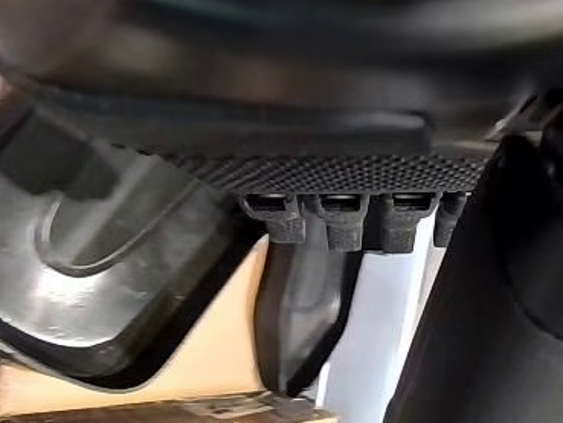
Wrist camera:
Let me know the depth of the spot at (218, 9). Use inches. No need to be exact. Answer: Roughly 2in.
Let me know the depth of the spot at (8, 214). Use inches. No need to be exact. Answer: Roughly 10in.
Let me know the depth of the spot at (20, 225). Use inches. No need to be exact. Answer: Roughly 10in.
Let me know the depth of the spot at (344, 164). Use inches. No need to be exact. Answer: Roughly 3in.
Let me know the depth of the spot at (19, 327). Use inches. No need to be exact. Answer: Roughly 10in.
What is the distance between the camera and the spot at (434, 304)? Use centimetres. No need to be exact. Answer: Roughly 6cm.
